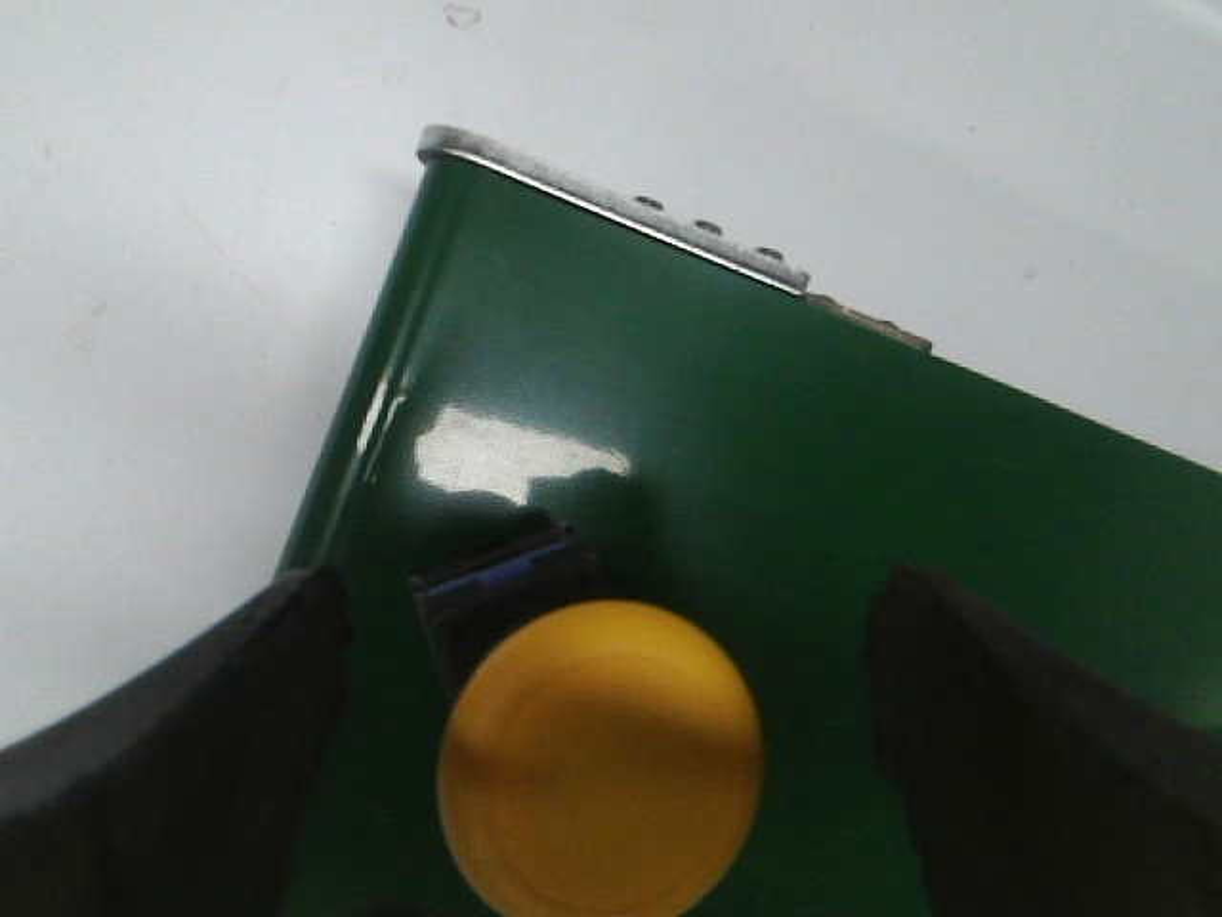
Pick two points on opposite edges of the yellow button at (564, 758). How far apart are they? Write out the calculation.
True size ~ 4.1 cm
Edge pixels: (442, 758), (762, 758)
Size in pixels = 762 - 442 = 320 px
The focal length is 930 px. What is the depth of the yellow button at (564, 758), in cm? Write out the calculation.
Distance from the camera = focal length * true size / size in pixels = 930 * 4.1 / 320 = 11.9 cm
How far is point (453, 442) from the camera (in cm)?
17.8
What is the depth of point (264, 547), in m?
0.235
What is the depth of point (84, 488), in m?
0.225
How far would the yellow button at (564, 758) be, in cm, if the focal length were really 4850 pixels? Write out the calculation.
Distance from the camera = focal length * true size / size in pixels = 4850 * 4.1 / 320 = 62.1 cm
